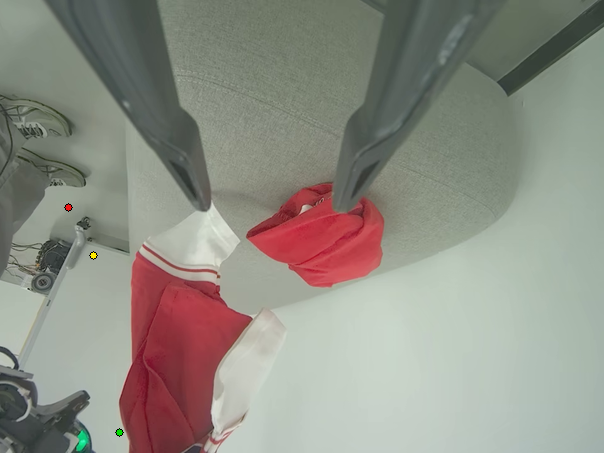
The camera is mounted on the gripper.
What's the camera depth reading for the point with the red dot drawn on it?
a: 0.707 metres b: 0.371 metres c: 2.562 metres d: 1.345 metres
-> d
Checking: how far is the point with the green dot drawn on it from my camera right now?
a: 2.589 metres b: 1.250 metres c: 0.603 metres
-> b
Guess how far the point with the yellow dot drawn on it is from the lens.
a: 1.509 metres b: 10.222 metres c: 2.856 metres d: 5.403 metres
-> a
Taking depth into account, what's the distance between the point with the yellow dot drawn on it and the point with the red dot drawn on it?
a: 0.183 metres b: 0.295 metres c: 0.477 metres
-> b
